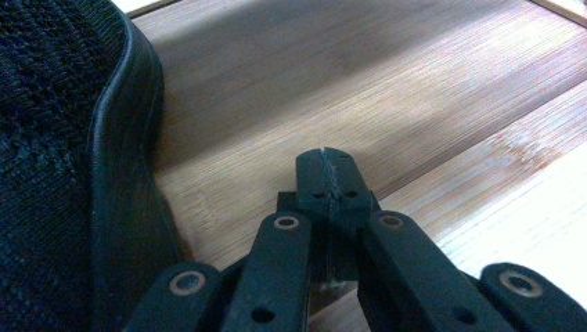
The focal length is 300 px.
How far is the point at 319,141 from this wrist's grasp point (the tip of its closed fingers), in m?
0.025

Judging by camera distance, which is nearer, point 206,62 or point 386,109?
point 386,109

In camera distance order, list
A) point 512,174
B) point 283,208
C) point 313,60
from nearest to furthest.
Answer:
1. point 283,208
2. point 512,174
3. point 313,60

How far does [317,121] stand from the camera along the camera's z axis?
13.6cm

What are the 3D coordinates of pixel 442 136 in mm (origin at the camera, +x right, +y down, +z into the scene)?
(62, -13, 125)

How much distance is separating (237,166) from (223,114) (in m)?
0.032

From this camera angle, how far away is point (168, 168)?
0.131 meters

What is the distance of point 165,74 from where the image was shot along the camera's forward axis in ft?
0.540

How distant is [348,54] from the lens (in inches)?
6.19

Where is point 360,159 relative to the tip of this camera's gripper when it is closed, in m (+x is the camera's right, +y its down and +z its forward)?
(0.018, -0.010, 0.010)

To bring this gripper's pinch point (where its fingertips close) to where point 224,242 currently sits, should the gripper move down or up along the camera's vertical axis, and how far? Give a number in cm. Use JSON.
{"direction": "down", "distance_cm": 2.1}

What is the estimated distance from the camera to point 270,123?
5.43 inches

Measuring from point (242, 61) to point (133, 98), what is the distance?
6.1 centimetres

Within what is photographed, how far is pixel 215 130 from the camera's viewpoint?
0.458 feet

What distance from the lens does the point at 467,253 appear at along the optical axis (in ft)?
0.332

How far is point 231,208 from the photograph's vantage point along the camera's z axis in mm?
118

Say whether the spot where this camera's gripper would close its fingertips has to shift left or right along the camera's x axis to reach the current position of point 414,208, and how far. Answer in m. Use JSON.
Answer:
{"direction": "right", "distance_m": 0.034}

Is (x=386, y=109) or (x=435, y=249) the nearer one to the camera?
(x=435, y=249)

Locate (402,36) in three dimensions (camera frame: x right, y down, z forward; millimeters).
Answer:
(58, -70, 160)

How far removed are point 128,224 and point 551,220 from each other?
0.139m

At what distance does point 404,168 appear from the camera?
11.9 centimetres

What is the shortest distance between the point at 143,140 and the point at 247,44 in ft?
0.264

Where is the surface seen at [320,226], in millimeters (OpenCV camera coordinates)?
(7, 15, 77)

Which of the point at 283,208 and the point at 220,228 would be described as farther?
the point at 220,228

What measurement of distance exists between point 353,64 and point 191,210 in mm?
105

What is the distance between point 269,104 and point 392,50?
7.1 centimetres

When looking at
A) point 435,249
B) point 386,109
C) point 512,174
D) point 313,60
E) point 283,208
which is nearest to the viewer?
point 435,249
